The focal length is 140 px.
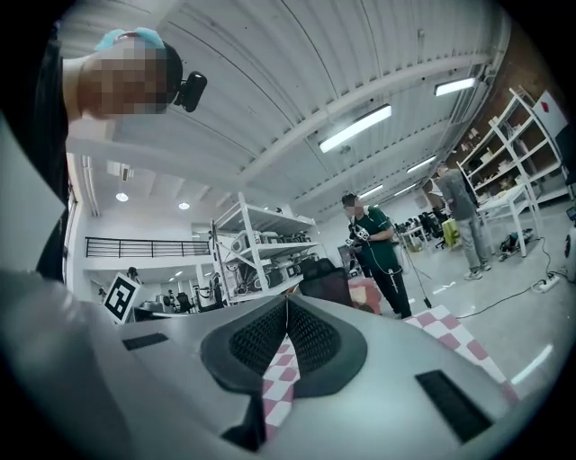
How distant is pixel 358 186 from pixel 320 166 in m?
2.297

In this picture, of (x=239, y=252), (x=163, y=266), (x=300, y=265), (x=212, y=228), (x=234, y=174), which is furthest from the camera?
(x=163, y=266)

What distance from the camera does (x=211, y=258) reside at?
7233 millimetres

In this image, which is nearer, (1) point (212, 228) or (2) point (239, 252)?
(2) point (239, 252)

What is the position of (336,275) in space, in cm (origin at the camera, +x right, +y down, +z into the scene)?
(50.3, 48.3, 132.1)

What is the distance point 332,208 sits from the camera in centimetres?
538.4

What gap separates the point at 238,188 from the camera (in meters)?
2.389

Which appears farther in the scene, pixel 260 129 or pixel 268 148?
pixel 268 148

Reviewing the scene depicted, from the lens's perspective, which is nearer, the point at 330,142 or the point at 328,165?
the point at 330,142

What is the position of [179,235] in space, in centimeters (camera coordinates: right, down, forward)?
(-560.3, 37.1, 599.6)

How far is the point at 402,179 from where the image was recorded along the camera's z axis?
4.030 m

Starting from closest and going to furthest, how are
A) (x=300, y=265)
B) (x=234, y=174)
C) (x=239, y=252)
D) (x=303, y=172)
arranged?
(x=239, y=252)
(x=300, y=265)
(x=234, y=174)
(x=303, y=172)

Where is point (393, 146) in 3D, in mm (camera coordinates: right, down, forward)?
(2665, -2058, 2592)

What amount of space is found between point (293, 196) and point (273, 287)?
9.832 feet

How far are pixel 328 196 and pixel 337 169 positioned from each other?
138.5 cm

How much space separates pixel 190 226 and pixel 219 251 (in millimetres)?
6983

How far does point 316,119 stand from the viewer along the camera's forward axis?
1.545 meters

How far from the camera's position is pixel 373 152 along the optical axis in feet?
9.052

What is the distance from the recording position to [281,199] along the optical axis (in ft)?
11.719

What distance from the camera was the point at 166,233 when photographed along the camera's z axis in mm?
5421

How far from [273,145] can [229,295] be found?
215.3cm

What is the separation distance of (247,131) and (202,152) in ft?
2.326

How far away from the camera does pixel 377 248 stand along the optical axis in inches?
52.34
